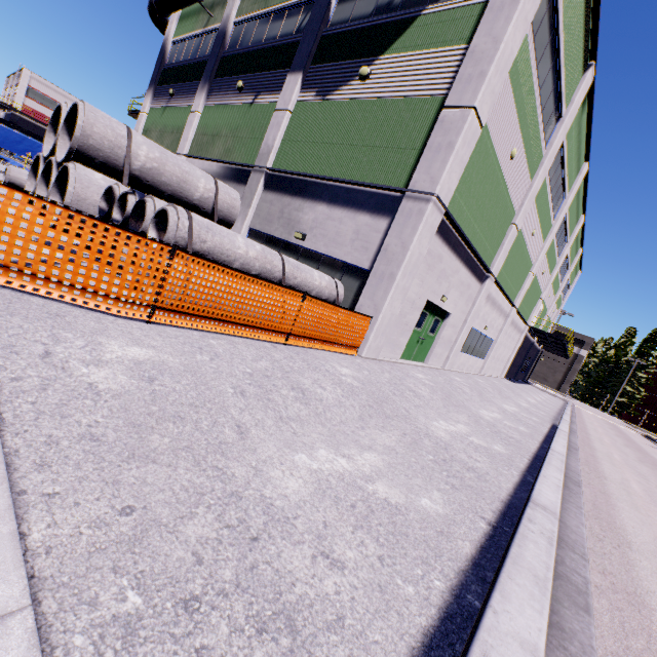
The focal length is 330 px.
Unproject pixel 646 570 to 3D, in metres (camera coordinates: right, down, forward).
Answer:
(4.12, 3.14, 4.26)

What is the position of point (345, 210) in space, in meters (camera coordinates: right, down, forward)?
(0.59, -4.06, 11.36)

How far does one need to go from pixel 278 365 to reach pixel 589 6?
58.1 feet

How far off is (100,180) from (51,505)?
10246 mm

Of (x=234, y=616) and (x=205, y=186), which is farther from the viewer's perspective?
(x=205, y=186)

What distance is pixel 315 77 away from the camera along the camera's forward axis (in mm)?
13289

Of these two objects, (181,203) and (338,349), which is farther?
(181,203)

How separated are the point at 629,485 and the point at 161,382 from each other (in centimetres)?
1187

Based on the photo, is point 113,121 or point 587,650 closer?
point 587,650

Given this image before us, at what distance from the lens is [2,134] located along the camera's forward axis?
1185 inches

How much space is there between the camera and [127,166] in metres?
9.98

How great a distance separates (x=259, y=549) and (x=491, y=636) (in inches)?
60.7

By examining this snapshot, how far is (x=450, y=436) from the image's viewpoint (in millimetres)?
7027

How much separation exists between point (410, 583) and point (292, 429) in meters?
2.11

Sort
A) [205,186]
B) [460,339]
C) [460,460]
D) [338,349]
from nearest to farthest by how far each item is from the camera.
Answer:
[460,460] < [338,349] < [205,186] < [460,339]

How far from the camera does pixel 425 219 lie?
9359mm

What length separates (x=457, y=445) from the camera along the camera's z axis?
22.0 feet

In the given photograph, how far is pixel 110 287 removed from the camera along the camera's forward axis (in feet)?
15.0

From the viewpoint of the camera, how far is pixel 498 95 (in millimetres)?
10008

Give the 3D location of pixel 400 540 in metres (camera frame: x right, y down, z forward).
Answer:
(0.69, 2.04, 3.15)

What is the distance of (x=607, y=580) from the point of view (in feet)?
11.9

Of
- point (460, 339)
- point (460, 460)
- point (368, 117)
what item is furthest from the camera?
point (460, 339)

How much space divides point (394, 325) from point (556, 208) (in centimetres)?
1766
